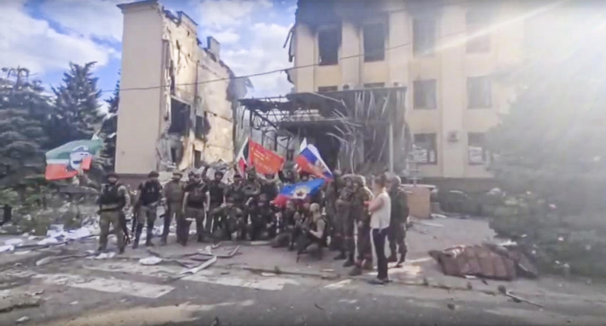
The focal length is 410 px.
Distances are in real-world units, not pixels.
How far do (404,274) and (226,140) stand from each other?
20.6m

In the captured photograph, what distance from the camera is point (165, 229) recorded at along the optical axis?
9.03m

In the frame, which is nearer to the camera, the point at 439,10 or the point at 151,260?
the point at 151,260

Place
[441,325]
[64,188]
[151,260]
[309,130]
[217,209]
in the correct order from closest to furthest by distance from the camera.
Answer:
[441,325], [151,260], [217,209], [64,188], [309,130]

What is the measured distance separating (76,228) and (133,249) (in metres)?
3.87

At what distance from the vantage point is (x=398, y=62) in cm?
1872

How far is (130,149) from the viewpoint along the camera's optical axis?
713 inches

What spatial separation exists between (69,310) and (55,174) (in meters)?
6.92

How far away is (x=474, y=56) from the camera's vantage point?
1812 cm

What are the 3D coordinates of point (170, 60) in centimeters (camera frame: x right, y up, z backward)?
(-638, 494, -1955)

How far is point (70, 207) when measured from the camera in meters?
12.1

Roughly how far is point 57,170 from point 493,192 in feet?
34.4

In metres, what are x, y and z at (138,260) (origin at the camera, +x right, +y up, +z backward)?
(-3.03, -1.81, -7.51)

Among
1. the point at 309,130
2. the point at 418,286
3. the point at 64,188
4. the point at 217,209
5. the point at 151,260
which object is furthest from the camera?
the point at 309,130

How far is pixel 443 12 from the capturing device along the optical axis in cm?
1792

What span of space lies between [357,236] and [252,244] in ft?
9.21

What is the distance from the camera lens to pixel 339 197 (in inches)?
306

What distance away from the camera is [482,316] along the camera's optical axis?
4.70 meters

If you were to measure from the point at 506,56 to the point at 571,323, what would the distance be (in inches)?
605

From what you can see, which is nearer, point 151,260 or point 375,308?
point 375,308

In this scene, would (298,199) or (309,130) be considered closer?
(298,199)

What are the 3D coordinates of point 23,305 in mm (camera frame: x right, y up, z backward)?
(-3402, -1738, -4949)

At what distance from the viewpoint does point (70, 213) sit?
38.0 feet
